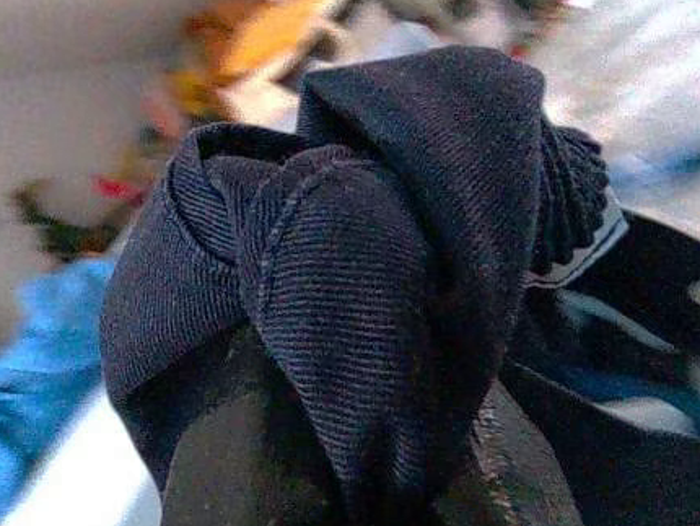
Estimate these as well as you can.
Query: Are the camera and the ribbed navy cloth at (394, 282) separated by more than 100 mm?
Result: No
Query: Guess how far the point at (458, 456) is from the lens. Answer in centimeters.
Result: 6.2 cm
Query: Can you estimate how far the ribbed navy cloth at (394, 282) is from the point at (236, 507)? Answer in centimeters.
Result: 2.4 cm
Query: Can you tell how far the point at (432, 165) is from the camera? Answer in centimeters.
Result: 7.0 cm
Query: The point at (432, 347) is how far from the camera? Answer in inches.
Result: 2.4 in
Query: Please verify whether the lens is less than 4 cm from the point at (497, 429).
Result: No
